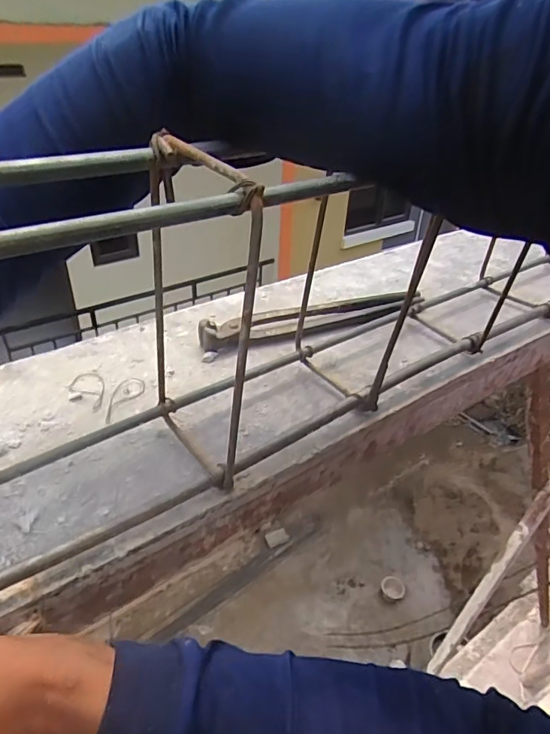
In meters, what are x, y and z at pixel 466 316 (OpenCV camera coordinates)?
(0.203, -0.054, 0.531)

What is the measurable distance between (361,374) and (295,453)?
120mm

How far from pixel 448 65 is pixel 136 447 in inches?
11.48

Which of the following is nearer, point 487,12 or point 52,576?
point 487,12

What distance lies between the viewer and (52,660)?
0.23m

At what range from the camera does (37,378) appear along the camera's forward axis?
41.8 cm

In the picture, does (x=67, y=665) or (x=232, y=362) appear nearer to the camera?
(x=67, y=665)

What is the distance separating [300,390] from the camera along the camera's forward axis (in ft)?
1.38

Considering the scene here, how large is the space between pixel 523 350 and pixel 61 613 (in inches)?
17.55

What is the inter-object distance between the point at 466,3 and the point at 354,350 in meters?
0.29

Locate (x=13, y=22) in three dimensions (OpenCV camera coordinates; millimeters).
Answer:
(-1185, -1560, 2267)

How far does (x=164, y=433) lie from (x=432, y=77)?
27.8 centimetres

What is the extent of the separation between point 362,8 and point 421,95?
60mm

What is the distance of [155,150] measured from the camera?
24.3 cm

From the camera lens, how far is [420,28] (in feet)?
0.77

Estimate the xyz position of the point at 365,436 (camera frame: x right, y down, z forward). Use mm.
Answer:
(70, 54, 388)

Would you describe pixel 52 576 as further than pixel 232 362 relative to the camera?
No

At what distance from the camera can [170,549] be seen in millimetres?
314

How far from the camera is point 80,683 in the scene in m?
0.22

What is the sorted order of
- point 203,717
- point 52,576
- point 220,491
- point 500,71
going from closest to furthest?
point 500,71
point 203,717
point 52,576
point 220,491

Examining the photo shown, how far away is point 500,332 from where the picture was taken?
0.49 meters

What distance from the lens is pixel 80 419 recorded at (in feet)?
1.24

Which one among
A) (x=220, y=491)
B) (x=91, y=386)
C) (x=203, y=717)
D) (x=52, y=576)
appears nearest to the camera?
(x=203, y=717)
